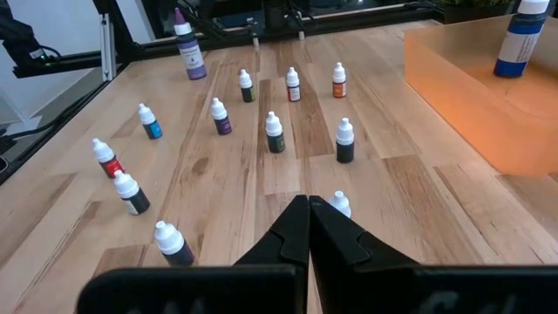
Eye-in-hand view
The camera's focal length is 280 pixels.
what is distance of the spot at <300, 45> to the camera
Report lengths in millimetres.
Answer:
627 millimetres.
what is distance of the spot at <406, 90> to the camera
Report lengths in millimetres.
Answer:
403 millimetres.
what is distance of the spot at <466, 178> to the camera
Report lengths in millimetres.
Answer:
259 millimetres.
